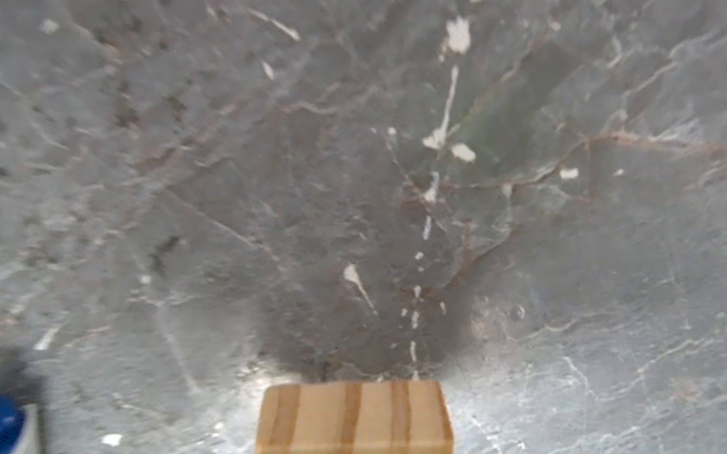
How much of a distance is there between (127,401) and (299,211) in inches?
2.24

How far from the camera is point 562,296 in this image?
11.3 centimetres

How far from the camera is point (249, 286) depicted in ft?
0.36

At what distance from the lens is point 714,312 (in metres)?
0.11

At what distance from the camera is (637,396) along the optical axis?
0.12 meters

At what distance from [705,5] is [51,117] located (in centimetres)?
12.3

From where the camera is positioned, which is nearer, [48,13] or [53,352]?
[48,13]

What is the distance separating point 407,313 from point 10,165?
84 mm

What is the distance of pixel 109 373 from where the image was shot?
0.12 meters

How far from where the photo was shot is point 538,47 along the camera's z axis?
0.10m

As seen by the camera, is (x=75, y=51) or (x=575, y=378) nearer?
(x=75, y=51)

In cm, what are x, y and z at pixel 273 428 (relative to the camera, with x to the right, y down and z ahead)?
(-1.4, 2.9, 8.4)

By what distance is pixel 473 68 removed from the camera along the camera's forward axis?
0.323 feet

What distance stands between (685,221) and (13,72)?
13.3 centimetres

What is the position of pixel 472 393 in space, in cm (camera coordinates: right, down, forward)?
(2.4, 3.4, 11.9)

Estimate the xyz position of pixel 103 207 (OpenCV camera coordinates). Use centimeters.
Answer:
(-5.2, -0.4, 10.5)

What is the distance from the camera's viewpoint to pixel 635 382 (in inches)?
4.68

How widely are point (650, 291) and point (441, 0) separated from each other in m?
0.07

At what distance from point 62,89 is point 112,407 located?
6.5 centimetres

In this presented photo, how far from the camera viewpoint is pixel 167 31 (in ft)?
0.31
